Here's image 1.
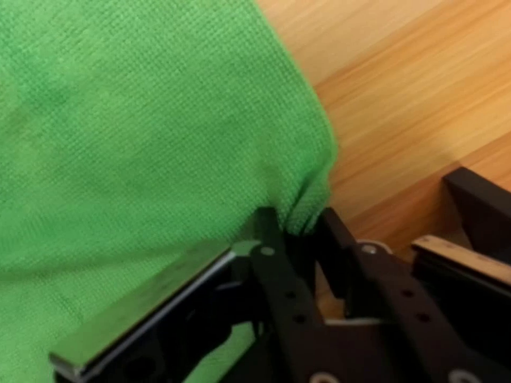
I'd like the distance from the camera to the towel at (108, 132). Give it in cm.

15.5

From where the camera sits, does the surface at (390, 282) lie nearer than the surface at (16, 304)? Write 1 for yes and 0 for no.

1

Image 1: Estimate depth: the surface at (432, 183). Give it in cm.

17.2

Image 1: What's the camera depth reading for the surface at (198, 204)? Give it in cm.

16.7

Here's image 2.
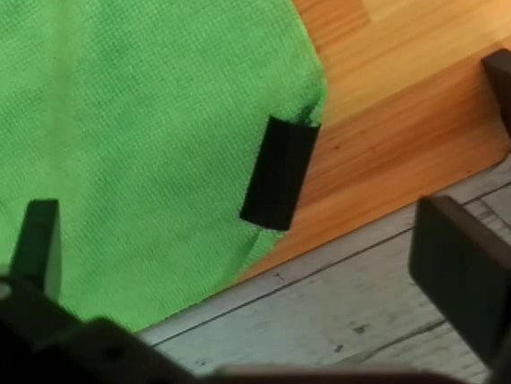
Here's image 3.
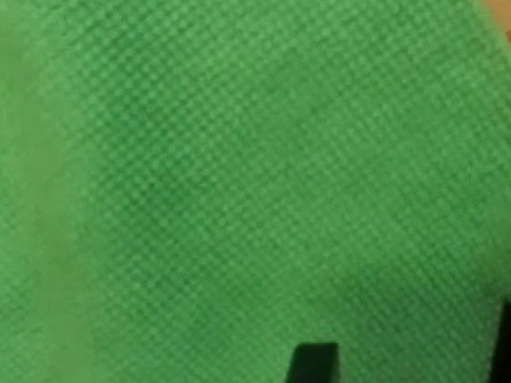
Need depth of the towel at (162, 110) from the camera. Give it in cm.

18.3

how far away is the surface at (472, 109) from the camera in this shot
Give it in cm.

17.1

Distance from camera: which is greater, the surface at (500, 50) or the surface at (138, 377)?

surface at (138, 377)

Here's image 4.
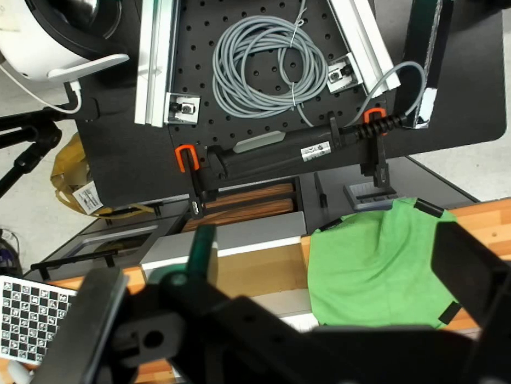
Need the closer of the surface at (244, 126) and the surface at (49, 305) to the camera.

surface at (244, 126)

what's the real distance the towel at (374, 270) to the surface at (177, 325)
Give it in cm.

72.5

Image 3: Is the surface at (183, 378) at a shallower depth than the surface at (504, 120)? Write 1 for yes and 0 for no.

0

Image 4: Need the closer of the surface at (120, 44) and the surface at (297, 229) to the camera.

surface at (120, 44)

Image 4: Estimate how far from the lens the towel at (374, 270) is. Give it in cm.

78.0

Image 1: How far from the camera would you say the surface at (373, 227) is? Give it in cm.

17.9

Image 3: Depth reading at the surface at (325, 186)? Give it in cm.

18.2

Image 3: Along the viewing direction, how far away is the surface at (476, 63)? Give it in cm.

16.8

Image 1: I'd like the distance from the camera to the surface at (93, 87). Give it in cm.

15.0

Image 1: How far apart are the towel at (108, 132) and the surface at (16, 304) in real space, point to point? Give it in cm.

9.8

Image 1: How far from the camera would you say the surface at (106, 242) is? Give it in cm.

17.0

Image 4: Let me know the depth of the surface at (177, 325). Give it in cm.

11.2

